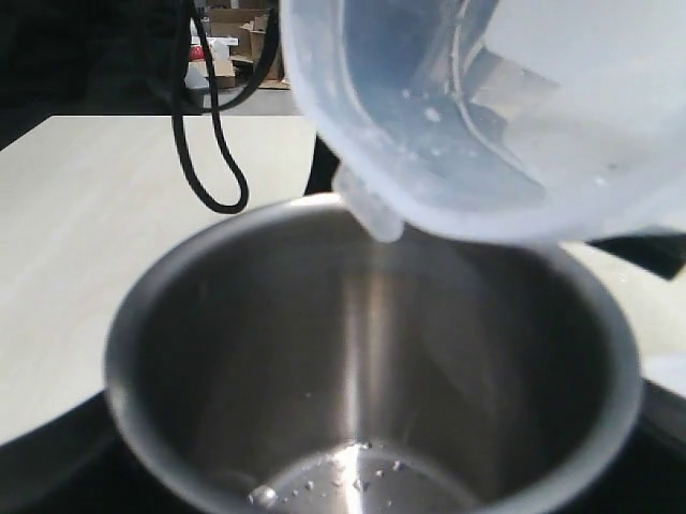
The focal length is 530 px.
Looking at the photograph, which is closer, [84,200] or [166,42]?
[84,200]

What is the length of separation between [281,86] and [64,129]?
2983 millimetres

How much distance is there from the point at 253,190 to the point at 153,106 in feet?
2.059

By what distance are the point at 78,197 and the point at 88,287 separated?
12.2 centimetres

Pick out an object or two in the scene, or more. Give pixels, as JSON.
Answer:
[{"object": "little water", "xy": [359, 483]}]

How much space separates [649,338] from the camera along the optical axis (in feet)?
0.864

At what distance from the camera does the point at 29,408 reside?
0.730ft

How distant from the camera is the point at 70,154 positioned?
460 mm

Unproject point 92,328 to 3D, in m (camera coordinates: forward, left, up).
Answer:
(0.266, 0.125, -0.046)

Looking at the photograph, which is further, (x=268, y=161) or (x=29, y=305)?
(x=268, y=161)

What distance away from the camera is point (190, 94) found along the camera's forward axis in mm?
1022

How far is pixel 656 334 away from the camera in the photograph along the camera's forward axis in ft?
0.872

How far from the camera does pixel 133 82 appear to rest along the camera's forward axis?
92.1 centimetres

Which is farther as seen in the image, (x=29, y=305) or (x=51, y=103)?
(x=51, y=103)

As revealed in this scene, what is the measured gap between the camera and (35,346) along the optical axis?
254 mm

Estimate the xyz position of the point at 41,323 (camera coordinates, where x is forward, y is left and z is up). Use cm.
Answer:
(26.9, 15.2, -4.4)

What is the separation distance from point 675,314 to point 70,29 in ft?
3.152

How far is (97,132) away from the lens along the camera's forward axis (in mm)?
508
